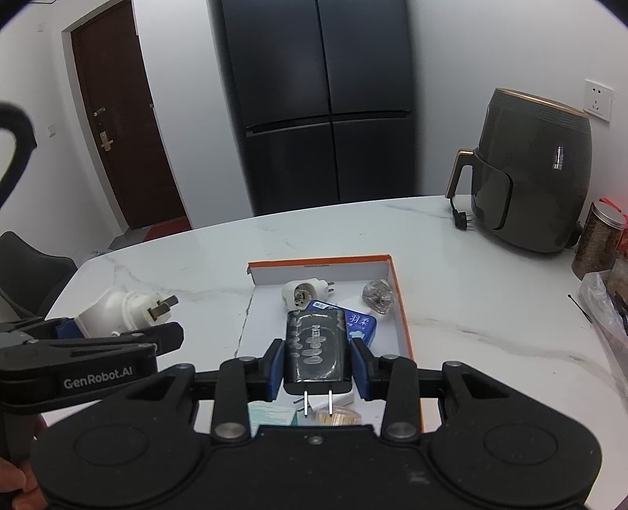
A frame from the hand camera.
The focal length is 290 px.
What's the 3D distance point [353, 57] to point [360, 195]?
Approximately 72.1cm

What's the 3D distance point [411, 173] to point [458, 203]?
Approximately 90.3cm

What's the 3D distance point [235, 390] to point [351, 150]?
Approximately 141.3cm

What's the distance to point [351, 150] from the camera position?
Approximately 132.2cm

